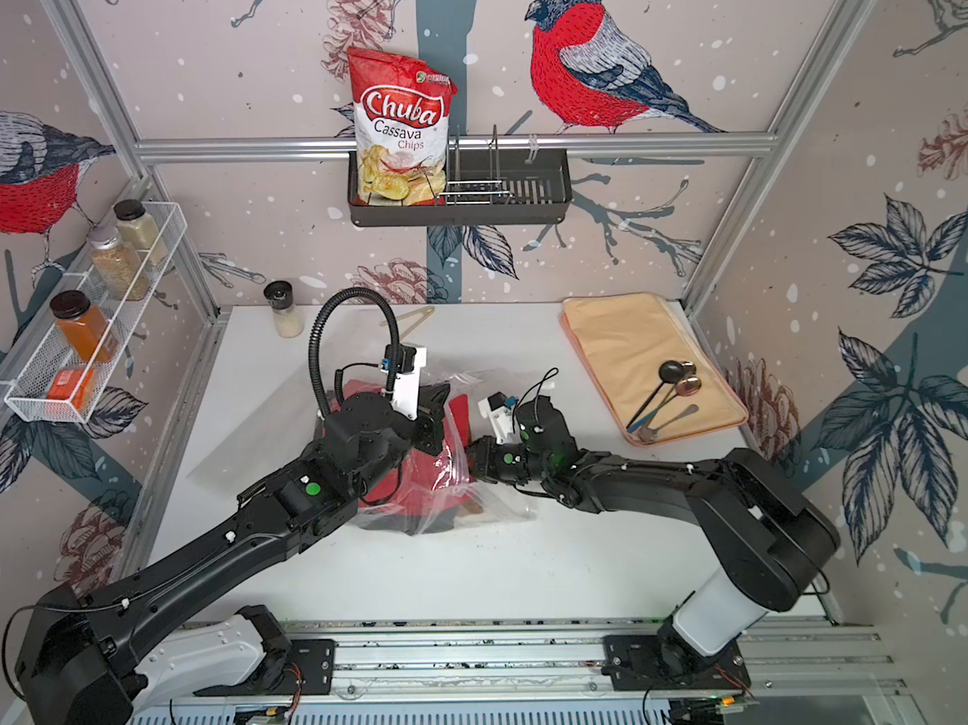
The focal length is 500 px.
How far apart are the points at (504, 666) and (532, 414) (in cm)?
39.0
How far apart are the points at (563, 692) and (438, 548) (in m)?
0.272
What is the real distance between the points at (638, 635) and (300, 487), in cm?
58.7
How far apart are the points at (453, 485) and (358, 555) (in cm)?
24.6
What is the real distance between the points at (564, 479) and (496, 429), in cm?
15.8
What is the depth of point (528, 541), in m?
0.873
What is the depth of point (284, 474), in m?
0.548
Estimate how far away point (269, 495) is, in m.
0.524
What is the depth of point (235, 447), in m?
0.948
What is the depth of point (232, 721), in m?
0.710
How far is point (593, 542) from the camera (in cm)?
87.8
